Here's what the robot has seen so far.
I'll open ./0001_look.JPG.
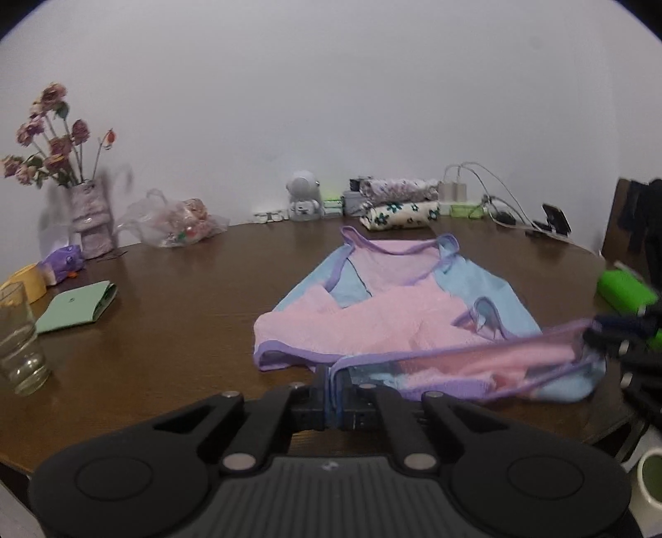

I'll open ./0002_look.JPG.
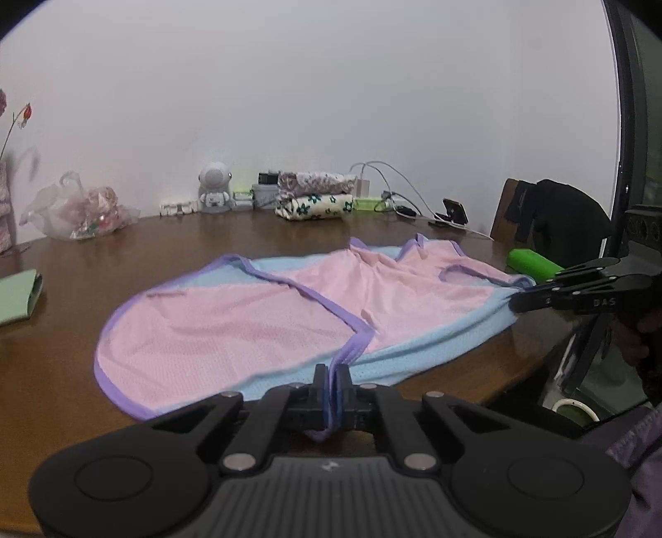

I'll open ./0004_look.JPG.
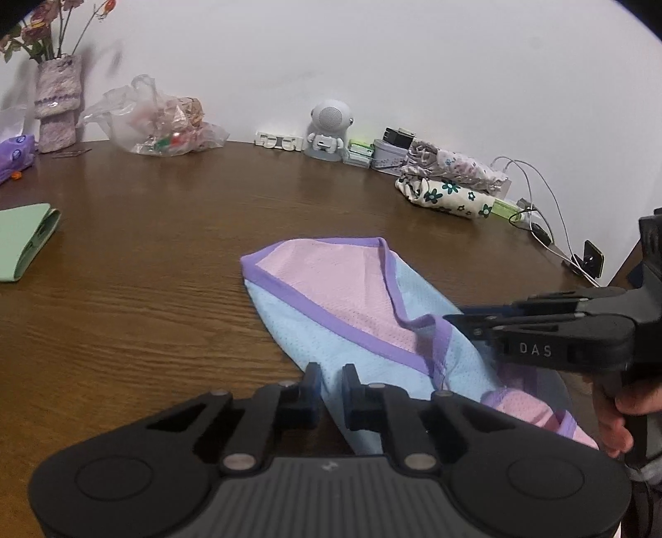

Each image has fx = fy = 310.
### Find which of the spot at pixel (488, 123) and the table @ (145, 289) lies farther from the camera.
spot at pixel (488, 123)

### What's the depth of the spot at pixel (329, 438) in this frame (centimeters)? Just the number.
14.0

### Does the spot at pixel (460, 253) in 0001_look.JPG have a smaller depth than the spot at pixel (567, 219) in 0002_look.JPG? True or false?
True

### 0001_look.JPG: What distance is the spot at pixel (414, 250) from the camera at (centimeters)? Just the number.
46.0

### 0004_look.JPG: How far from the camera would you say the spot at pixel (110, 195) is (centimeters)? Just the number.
29.5

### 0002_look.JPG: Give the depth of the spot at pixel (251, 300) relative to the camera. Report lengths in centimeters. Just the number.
29.0

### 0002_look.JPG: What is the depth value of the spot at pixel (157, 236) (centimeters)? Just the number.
51.0

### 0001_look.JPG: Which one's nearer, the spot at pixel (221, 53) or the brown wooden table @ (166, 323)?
brown wooden table @ (166, 323)

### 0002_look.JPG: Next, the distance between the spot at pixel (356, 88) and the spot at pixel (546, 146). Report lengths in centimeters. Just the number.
88.0

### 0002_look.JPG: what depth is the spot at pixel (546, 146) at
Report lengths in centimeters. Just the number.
97.5

